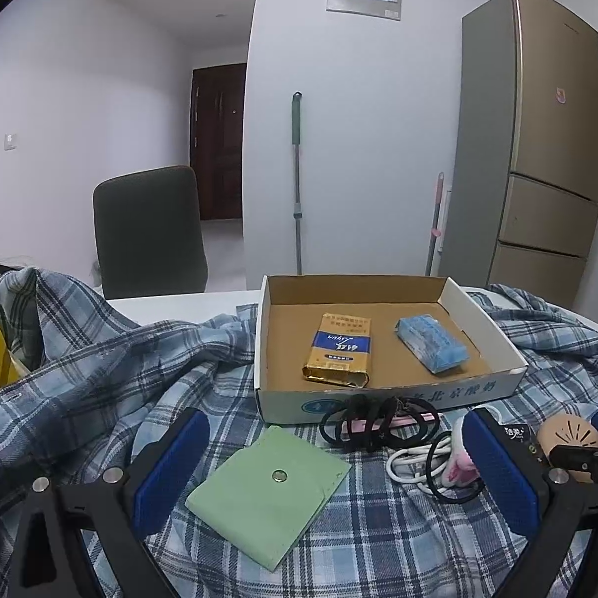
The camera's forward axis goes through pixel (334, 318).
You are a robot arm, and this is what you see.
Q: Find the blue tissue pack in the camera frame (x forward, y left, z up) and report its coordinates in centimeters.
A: [29.7, -9.3, -2.0]
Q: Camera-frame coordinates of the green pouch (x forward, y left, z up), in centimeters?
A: [16.1, 4.6, -11.0]
